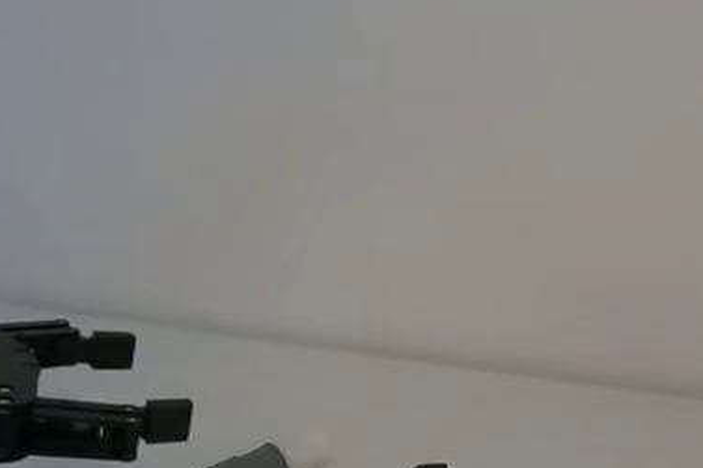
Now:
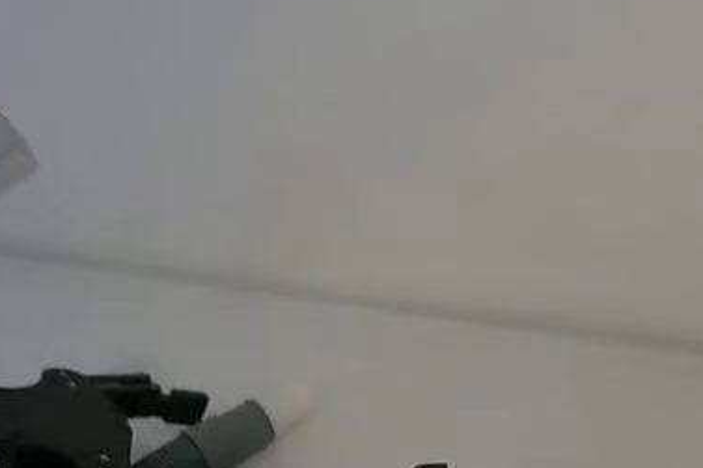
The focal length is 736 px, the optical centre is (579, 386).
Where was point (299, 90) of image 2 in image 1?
[320, 155]
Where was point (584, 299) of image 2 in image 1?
[589, 348]
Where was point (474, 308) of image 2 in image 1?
[483, 359]
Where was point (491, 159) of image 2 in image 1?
[499, 216]
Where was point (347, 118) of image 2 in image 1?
[364, 180]
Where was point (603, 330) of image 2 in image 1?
[607, 379]
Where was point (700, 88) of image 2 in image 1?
[695, 147]
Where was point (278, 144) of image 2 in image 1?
[299, 205]
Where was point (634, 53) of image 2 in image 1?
[633, 115]
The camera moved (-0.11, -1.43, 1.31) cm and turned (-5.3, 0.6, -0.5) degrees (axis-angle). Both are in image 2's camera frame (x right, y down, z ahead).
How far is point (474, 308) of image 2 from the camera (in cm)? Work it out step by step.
Same point in image 1: (483, 359)
Lens distortion: small
Without the rotation = (483, 359) rotated by (5.3, -0.6, 0.5) degrees = (475, 289)
Parallax in y = 289 − 308 = -19 px
Pixels from centre = 289 − 386 = -97 px
Depth = (focal length × move down − pixels from centre × move ahead) / parallax = (736 × (-1.43) − (-97) × 1.31) / (-19) = (-1052.48 − (-127.07)) / (-19) = -925.41 / (-19) = 48.7 cm
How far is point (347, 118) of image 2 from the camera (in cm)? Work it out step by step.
Same point in image 1: (364, 180)
Lens distortion: small
Without the rotation = (364, 180) rotated by (5.3, -0.6, 0.5) degrees = (351, 102)
Parallax in y = 102 − 118 = -16 px
Pixels from centre = 102 − 386 = -284 px
Depth = (focal length × move down − pixels from centre × move ahead) / parallax = (736 × (-1.43) − (-284) × 1.31) / (-16) = (-1052.48 − (-372.04)) / (-16) = -680.44 / (-16) = 42.5 cm
